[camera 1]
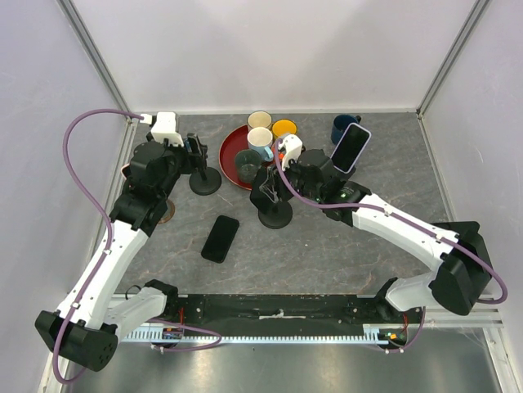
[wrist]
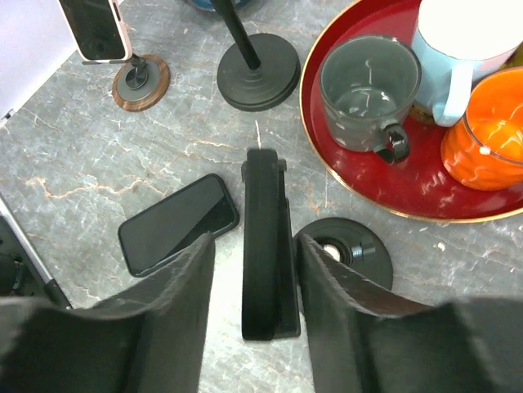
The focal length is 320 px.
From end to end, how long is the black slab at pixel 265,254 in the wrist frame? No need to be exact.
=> 0.07 m.
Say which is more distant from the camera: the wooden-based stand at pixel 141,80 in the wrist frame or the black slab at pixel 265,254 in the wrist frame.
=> The wooden-based stand.
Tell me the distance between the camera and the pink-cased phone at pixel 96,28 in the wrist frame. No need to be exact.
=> 0.38 m.
